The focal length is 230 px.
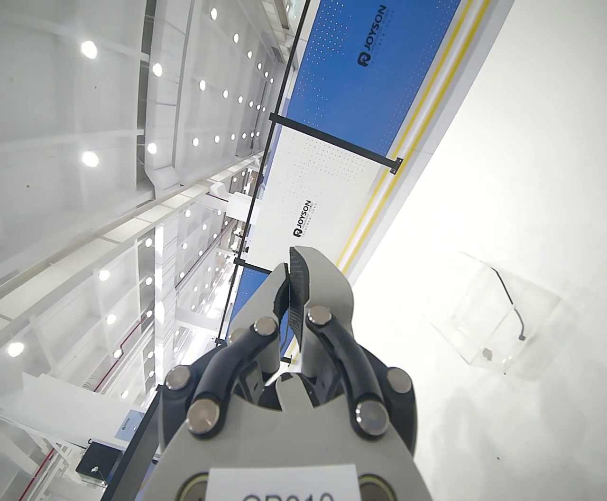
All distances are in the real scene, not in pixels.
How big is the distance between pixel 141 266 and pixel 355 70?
4.787 m

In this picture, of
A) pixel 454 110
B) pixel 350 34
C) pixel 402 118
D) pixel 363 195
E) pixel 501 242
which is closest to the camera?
pixel 501 242

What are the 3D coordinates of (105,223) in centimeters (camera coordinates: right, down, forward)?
(-319.1, -56.0, 389.2)

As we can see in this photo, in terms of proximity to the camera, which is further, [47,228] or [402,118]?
[47,228]

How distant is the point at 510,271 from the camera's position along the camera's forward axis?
9.43 inches

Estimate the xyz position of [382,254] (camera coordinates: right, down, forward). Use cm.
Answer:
(22.3, 0.0, 55.3)

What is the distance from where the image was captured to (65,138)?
284.7cm

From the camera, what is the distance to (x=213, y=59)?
5895 millimetres

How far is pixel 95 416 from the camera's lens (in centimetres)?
185.9

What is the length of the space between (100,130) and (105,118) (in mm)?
254

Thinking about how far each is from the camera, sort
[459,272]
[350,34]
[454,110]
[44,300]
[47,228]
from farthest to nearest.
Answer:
[47,228], [44,300], [350,34], [454,110], [459,272]

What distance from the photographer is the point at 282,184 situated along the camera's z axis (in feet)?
6.752

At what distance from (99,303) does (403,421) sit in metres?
4.611

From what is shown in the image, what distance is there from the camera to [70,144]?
295.8 centimetres

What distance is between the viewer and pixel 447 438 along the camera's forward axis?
247 millimetres

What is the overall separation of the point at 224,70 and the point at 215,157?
2572 millimetres

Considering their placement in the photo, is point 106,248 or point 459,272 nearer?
point 459,272

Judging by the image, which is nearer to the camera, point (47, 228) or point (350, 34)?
point (350, 34)

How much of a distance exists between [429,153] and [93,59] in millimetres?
4581

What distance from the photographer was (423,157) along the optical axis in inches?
62.59

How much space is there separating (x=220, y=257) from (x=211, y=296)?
1160 mm

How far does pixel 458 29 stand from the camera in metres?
1.433

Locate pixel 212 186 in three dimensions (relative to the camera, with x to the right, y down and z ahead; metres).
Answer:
(-2.014, -1.742, 5.851)
